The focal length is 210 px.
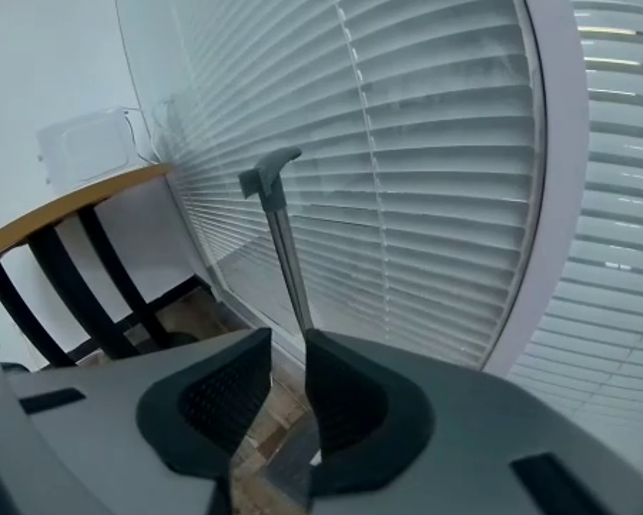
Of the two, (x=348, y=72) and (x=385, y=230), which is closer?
(x=348, y=72)

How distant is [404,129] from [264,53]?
0.698ft

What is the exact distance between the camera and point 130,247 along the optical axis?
2.727 ft

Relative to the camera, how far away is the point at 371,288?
33.7 cm

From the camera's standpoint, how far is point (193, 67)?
292 mm

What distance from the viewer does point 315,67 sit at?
187 mm

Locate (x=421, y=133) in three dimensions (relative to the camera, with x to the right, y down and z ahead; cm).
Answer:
(9.5, -11.1, 17.4)

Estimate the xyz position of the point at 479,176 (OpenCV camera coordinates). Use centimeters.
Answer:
(14.2, -6.7, 16.4)

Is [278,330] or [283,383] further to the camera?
[278,330]

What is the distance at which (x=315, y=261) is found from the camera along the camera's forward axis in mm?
390

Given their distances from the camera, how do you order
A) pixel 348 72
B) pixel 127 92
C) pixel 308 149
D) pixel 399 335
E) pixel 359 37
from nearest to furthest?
pixel 359 37
pixel 348 72
pixel 308 149
pixel 399 335
pixel 127 92

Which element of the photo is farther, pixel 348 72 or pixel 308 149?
pixel 308 149

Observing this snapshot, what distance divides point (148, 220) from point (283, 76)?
105.3 centimetres

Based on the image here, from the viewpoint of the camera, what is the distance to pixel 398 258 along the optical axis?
27.4 centimetres

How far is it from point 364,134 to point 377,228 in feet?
0.375

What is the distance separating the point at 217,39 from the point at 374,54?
28.6 centimetres

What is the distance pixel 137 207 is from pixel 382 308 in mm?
1143

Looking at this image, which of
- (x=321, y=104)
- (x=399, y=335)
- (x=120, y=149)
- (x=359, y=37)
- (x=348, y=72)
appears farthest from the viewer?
(x=120, y=149)

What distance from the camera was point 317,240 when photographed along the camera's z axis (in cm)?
35.7

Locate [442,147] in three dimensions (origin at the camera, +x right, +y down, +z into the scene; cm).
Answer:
(11.2, -9.5, 17.0)

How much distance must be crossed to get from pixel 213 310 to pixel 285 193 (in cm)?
88.6

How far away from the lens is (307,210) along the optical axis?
332 millimetres

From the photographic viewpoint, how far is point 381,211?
25.1cm
